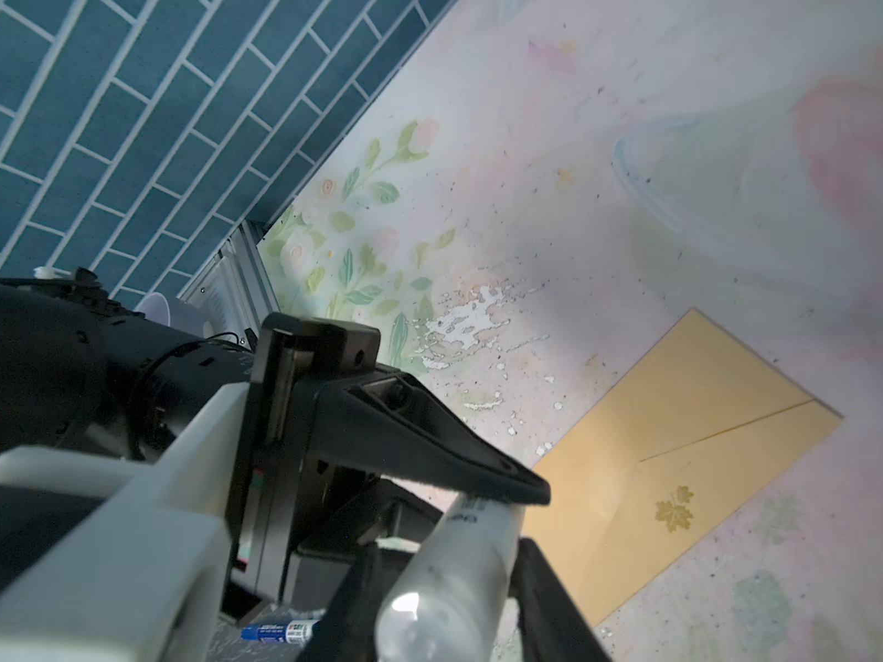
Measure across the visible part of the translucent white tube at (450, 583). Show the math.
Real size: about 2.5 cm
Opposite edges: (402, 572), (507, 596)
Apparent size = sqrt((507 - 402)^2 + (596 - 572)^2) = 108 px
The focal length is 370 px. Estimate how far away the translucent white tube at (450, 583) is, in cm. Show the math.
Depth = focal length * real size / apparent size = 370 * 2.5 / 108 = 8.6 cm
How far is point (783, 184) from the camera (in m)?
0.28
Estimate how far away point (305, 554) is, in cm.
11.9
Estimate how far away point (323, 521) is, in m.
0.14
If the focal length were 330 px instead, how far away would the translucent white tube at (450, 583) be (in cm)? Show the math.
Depth = focal length * real size / apparent size = 330 * 2.5 / 108 = 7.6 cm
